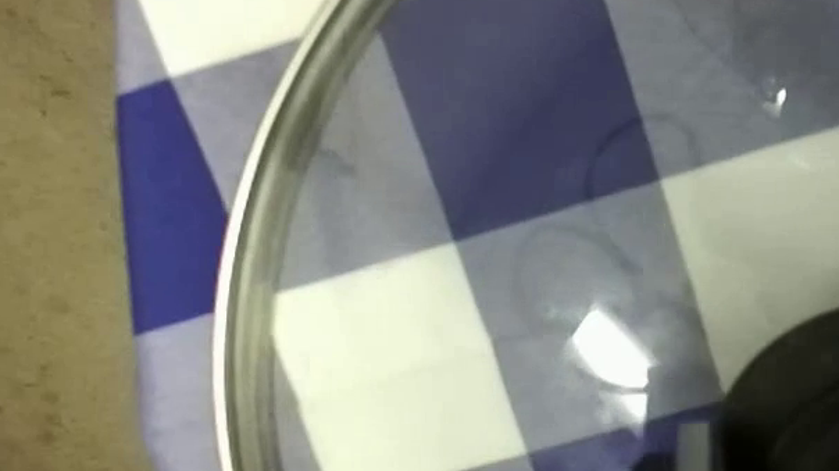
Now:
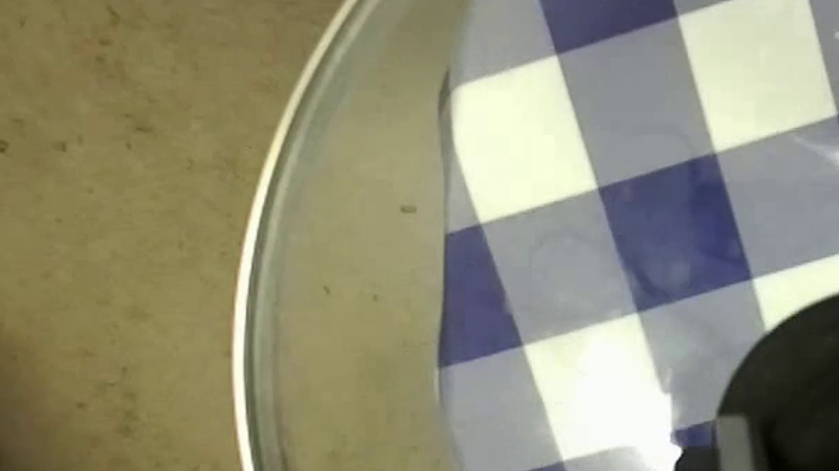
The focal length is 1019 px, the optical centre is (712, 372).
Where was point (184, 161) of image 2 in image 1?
[107, 131]
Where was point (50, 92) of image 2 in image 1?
out of view
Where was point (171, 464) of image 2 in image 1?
out of view
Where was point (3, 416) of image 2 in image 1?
out of view
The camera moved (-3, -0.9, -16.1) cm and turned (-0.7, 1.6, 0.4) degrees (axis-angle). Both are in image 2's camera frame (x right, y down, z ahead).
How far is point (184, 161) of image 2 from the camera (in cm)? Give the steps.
Same point in image 1: (107, 131)
Lens distortion: small
Corrected for the turn = (107, 131) rotated by (0.7, -1.6, -0.4) degrees = (64, 118)
Parallax in x = 64 - 184 = -120 px
Pixels from centre = 64 - 712 = -648 px
Depth = (focal length × move right - pixels from centre × move ahead) / parallax = (1019 × (-3) - (-648) × (-16.1)) / (-120) = (-3057 - 10432.8) / (-120) = -13489.8 / (-120) = 112.4 cm
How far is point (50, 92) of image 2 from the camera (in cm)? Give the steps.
Same point in image 1: out of view, so can't triangulate
Depth ≈ 111.9 cm
